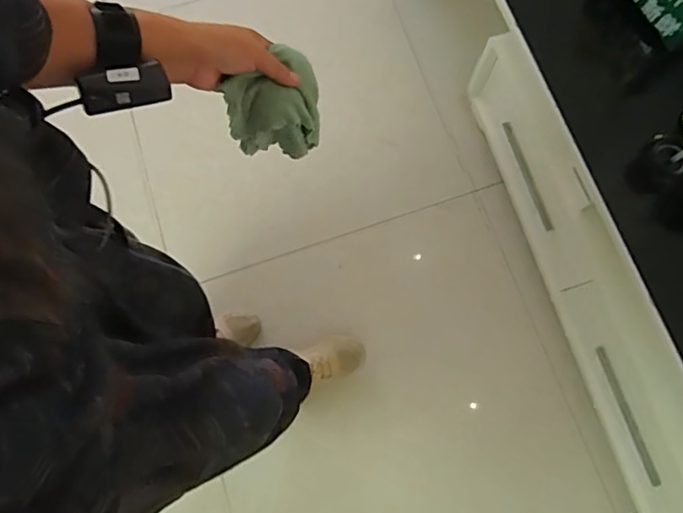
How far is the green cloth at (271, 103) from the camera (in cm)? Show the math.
Edge pixels: (285, 45), (285, 156)
Physical span ≈ 12.1 cm
Apparent span = 156 − 45 = 111 px
Focal length ≈ 530 px
Distance = focal length × physical span ÷ apparent span = 530 × 12.1 ÷ 111 = 57.8 cm
